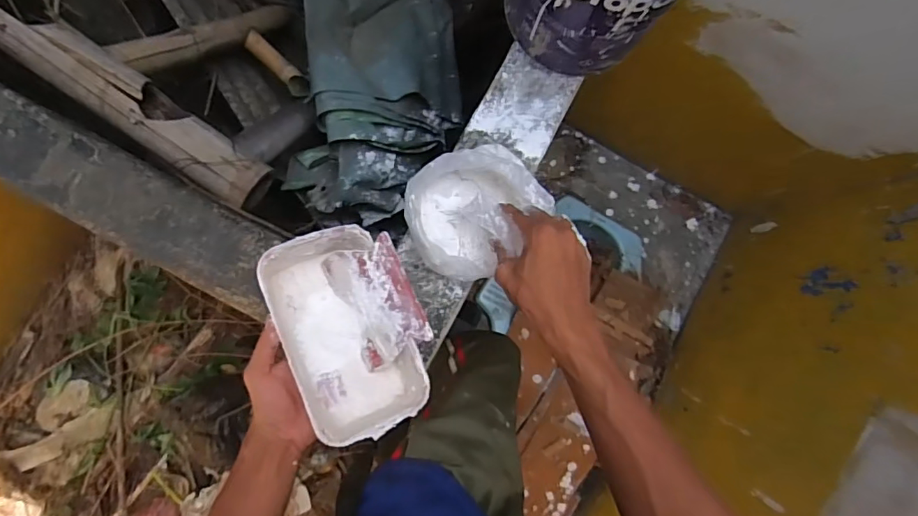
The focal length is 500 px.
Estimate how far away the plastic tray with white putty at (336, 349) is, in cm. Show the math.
Edges: (308, 233), (385, 434)
True span ≈ 20.7 cm
Apparent span = sqrt((385 - 308)^2 + (434 - 233)^2) = 215 px
Depth = focal length * true span / apparent span = 500 * 20.7 / 215 = 48.1 cm
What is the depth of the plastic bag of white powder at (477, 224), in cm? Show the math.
Edges: (419, 255), (525, 165)
True span ≈ 14.7 cm
Apparent span = sqrt((525 - 419)^2 + (255 - 165)^2) = 139 px
Depth = focal length * true span / apparent span = 500 * 14.7 / 139 = 52.9 cm
